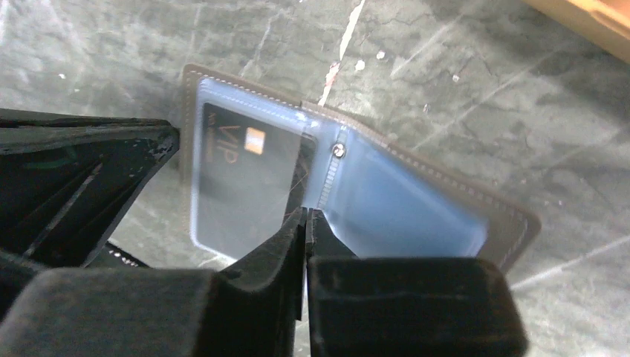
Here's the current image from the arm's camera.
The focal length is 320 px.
The distance from the camera to the surface at column 540, row 309 is 146 mm.
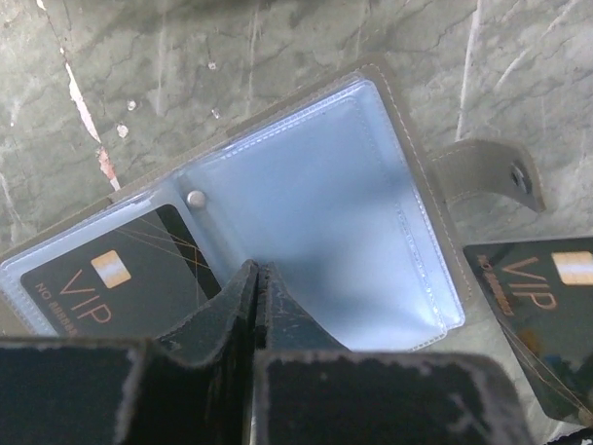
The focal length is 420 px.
The distance from the camera to the surface at column 157, row 89 is 133 mm.
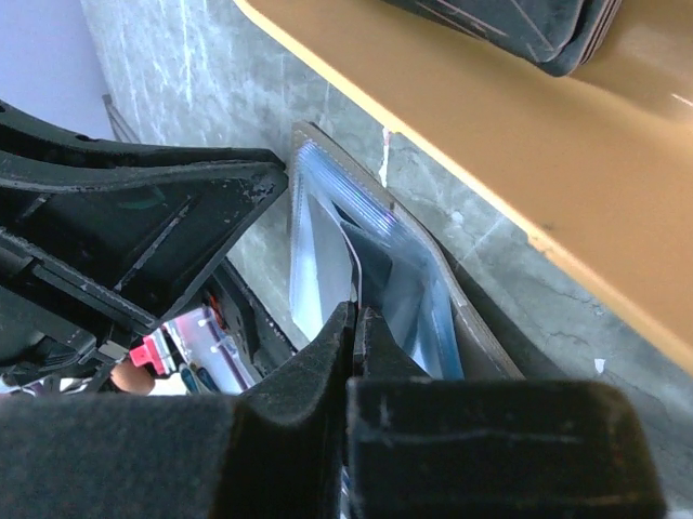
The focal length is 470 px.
The distance from the camera to the surface at column 404, row 148 is 139 mm.
